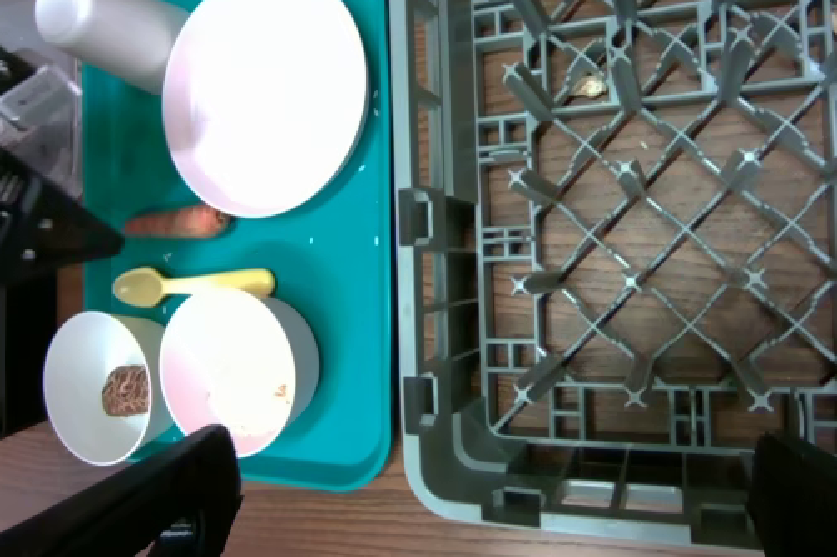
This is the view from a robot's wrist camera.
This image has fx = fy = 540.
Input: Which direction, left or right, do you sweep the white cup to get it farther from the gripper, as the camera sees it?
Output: Left
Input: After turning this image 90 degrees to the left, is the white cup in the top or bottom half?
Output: Bottom
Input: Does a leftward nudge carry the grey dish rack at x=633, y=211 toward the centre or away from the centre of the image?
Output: Toward the centre
